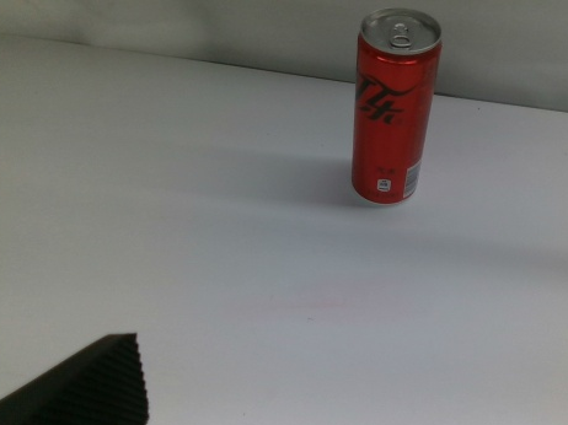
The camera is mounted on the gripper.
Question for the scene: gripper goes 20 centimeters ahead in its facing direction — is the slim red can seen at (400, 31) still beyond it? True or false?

true

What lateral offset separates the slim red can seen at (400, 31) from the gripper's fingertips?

right: 0.024 meters

